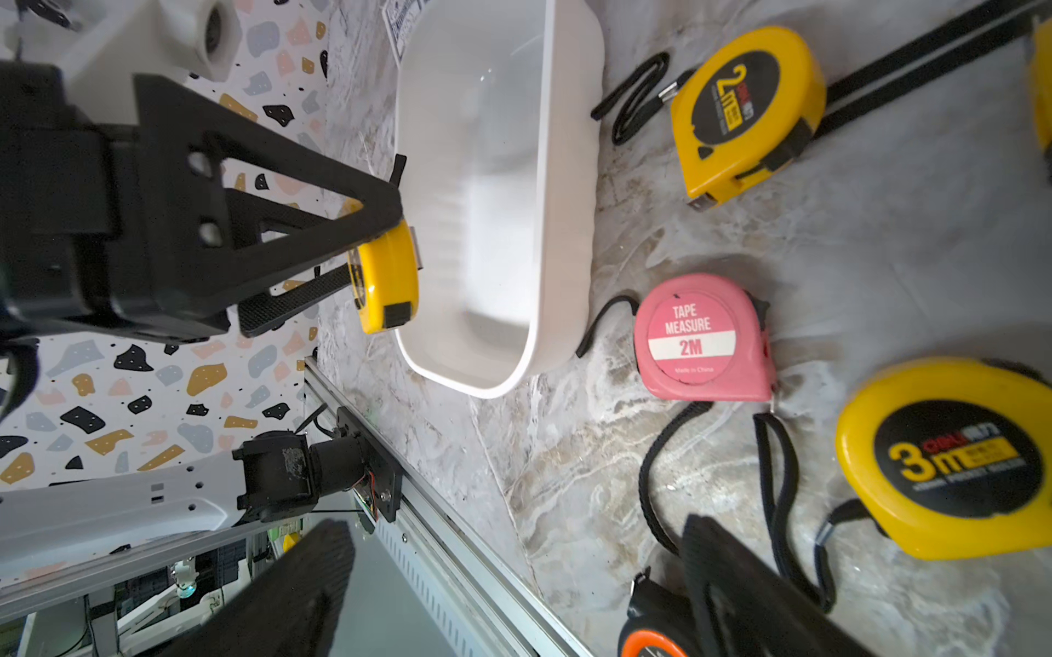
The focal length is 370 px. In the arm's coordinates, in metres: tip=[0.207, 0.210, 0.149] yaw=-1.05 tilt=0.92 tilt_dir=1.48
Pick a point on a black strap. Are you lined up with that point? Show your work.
Black strap: at (696, 409)
Where the gripper would land if lowered vertically: (718, 436)
Gap right in the picture ≈ -0.008 m
Gap up in the picture ≈ 0.013 m
Picture right, in the arm's axes = (cos(yaw), sin(yaw)) = (cos(-1.05), sin(-1.05)) = (0.498, -0.867)
Picture up, in the arm's axes = (-sin(yaw), cos(yaw)) = (0.867, 0.498)
Move = gap right × picture right + gap up × picture up = -0.008 × (0.498, -0.867) + 0.013 × (0.867, 0.498) = (0.007, 0.013) m
New position = tip + move = (0.207, 0.210) + (0.007, 0.013) = (0.214, 0.223) m
Distance to move = √(0.007² + 0.013²) = 0.015 m
Lined up (within 0.02 m)? 0.015 < 0.02, so yes
